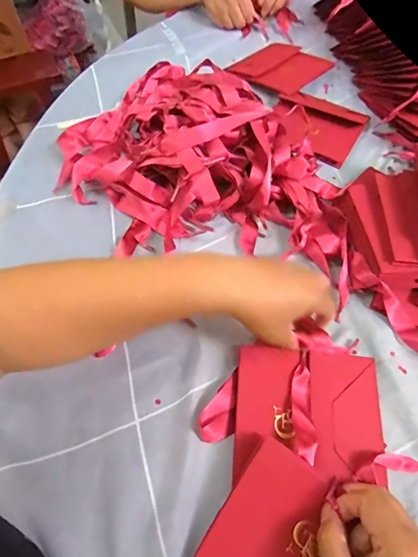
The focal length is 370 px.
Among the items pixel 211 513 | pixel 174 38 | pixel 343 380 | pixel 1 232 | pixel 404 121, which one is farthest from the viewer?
pixel 174 38

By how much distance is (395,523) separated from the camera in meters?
0.260

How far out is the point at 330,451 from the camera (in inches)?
13.02

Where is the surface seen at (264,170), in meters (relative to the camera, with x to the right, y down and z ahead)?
(0.065, -0.125, 0.433)

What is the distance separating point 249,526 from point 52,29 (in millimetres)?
2059

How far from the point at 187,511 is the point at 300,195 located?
0.366 metres

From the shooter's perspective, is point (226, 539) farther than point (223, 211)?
No

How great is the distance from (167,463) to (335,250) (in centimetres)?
29.1

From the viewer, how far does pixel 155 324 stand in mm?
318

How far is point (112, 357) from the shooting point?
0.382m

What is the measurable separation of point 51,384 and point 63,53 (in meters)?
1.868

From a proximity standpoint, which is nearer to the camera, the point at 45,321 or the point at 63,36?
the point at 45,321

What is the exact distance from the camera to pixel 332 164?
54.0 centimetres

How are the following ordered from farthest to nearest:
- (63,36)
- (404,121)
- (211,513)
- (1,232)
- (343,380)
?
(63,36), (404,121), (1,232), (343,380), (211,513)

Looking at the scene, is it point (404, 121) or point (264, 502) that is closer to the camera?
point (264, 502)

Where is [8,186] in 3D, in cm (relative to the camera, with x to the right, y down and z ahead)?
(-27.8, -12.7, 51.4)

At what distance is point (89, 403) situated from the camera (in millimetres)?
365

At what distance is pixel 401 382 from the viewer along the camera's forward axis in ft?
1.234

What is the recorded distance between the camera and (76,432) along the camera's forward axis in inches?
13.83

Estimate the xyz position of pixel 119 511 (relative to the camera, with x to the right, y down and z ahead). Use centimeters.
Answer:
(-7.6, 19.7, 31.3)

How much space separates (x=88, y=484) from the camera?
12.74 inches

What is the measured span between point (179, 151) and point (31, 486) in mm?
374
